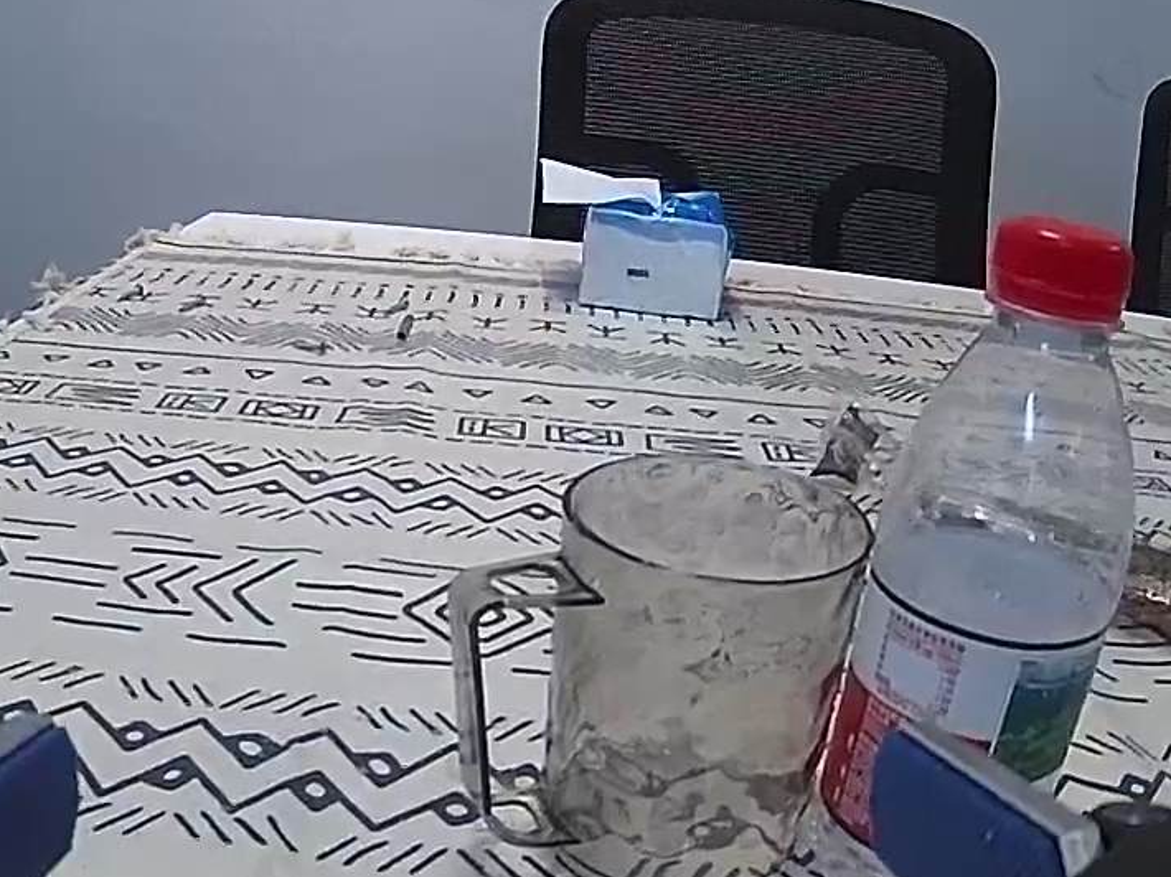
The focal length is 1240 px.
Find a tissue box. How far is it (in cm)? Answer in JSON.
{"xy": [647, 257], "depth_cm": 92.6}
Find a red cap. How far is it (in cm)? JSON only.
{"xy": [1051, 266], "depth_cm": 26.9}
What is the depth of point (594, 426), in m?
0.69
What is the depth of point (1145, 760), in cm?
38.9
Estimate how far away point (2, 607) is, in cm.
45.7
